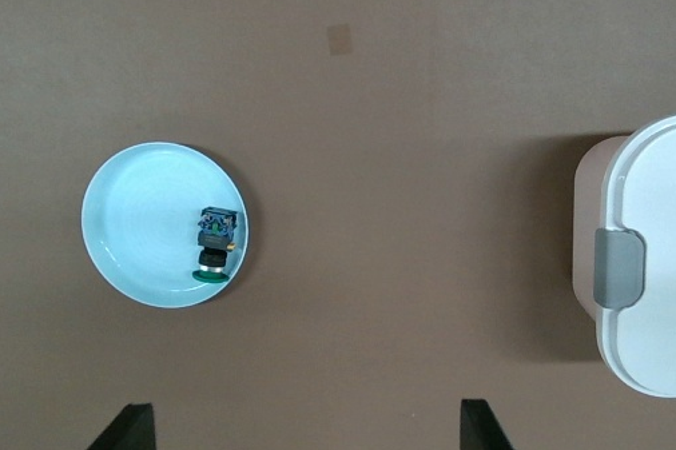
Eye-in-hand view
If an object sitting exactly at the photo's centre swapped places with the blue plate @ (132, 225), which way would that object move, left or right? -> Left
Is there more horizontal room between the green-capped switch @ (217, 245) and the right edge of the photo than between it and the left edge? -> Yes
